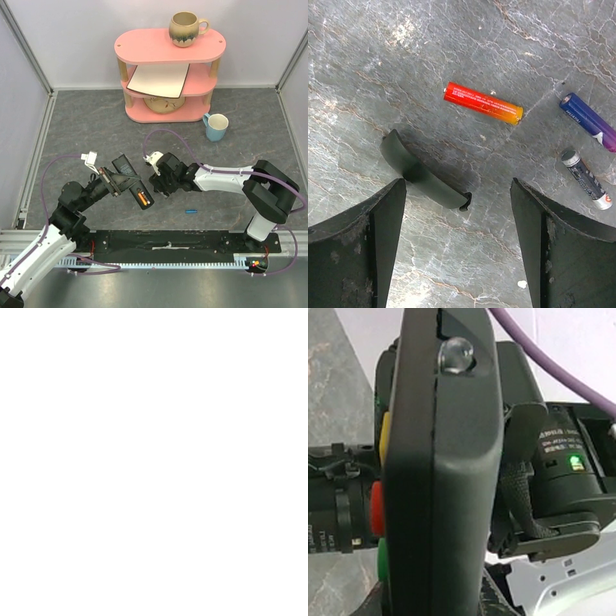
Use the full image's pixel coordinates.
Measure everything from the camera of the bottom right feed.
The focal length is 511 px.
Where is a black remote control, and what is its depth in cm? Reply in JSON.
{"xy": [437, 499], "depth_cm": 6.0}
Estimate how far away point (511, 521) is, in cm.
26.2
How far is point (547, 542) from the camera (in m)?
0.268
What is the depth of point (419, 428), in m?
0.061
